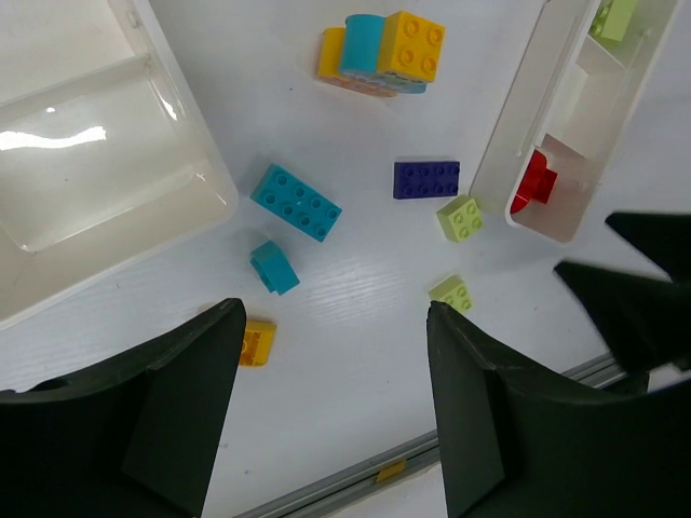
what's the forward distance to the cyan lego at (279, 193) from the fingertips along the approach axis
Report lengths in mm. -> Approximately 156 millimetres.
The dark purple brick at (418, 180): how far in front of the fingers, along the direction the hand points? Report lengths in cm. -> That'd be 21 centimetres.
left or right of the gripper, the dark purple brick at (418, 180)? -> Going by the photo, right.
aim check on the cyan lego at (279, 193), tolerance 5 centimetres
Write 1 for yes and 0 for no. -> 0
